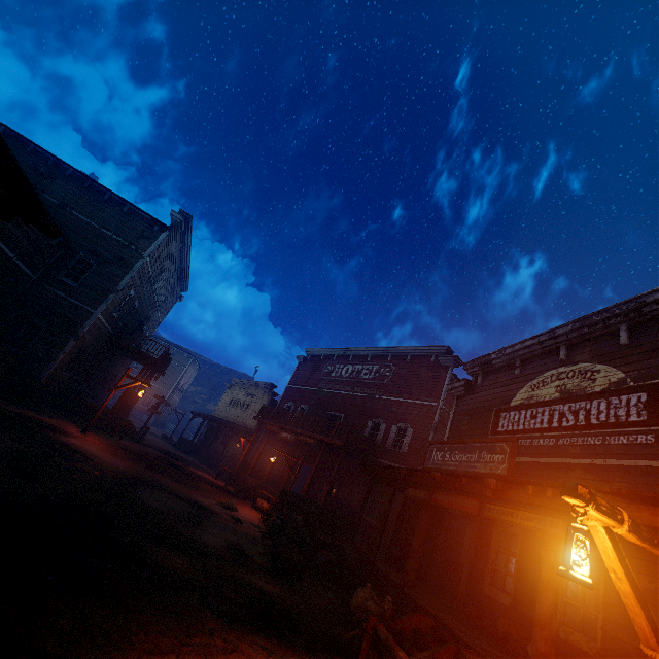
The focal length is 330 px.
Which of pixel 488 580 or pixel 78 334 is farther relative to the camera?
pixel 78 334

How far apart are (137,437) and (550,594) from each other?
22.9 metres

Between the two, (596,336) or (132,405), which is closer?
(596,336)

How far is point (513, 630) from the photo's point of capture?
21.4ft

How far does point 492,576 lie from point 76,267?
30265mm

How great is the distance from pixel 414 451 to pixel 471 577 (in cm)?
984

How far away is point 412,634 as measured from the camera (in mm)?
6277

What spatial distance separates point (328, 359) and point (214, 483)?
44.0ft

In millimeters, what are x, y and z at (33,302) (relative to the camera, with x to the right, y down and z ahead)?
(-14129, -1302, 15727)

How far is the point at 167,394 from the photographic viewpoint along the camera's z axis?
47562 millimetres

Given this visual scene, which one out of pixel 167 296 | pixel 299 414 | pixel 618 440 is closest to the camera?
pixel 618 440

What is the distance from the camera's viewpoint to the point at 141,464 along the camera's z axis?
14.1 m

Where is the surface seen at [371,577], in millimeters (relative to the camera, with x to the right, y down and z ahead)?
(1223, 7263, 9664)

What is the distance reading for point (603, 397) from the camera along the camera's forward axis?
25.5ft

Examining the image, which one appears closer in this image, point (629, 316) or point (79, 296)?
point (629, 316)

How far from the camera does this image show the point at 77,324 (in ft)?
53.2

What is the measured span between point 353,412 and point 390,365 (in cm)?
430

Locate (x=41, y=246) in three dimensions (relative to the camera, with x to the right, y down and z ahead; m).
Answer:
(-12.89, -3.71, 14.76)

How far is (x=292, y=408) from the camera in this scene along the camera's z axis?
28.4 metres

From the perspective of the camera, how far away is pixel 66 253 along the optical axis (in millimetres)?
16781

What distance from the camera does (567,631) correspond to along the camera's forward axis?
242 inches

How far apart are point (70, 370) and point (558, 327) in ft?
73.4

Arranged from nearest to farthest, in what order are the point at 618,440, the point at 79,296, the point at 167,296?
the point at 618,440 → the point at 79,296 → the point at 167,296
